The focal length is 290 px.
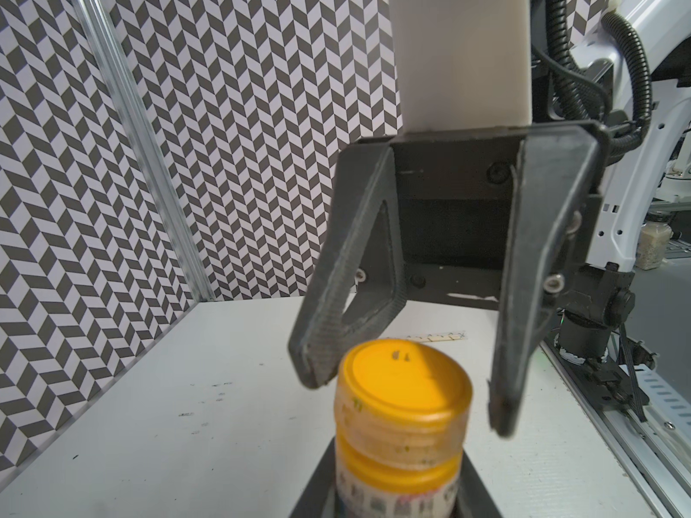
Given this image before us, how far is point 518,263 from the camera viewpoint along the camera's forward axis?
0.214 feet

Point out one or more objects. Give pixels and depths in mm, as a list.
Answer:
- jar (402,452): 61 mm

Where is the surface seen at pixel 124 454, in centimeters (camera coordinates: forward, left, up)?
(38.3, 27.4, -23.0)

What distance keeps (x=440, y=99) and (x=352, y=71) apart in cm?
51.5

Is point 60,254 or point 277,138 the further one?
point 277,138

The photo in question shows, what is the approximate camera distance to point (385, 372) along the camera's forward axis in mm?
72

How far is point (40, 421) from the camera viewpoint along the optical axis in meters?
0.424

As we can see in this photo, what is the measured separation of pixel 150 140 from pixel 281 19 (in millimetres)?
331

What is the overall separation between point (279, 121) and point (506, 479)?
63.9 centimetres

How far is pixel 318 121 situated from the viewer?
1.937 feet

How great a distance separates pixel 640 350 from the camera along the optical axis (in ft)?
1.220

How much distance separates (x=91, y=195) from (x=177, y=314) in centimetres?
26.3

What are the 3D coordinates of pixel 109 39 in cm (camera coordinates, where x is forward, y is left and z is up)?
(57.1, 39.5, 34.8)

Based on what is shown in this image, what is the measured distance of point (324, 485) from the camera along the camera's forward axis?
0.070 metres

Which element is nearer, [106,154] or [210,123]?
[106,154]

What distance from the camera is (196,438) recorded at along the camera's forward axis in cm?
38.7

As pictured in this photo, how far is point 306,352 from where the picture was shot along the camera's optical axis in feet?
0.235

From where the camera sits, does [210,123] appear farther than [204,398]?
Yes
